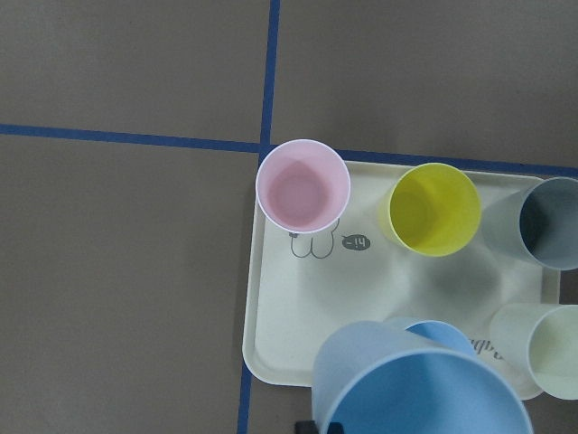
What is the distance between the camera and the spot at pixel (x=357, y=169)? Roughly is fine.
Somewhere near 17in.
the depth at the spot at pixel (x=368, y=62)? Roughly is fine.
About 17in from the camera.
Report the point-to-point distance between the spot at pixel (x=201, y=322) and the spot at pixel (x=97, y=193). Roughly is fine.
It comes to 6in.
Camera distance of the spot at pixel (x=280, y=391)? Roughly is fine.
I'd say 16in.
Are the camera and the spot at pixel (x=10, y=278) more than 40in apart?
no
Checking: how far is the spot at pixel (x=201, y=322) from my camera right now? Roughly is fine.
Approximately 16in.
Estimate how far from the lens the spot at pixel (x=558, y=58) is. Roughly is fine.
The spot at pixel (x=558, y=58) sits about 17in away.
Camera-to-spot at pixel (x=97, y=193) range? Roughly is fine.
That's 16in.
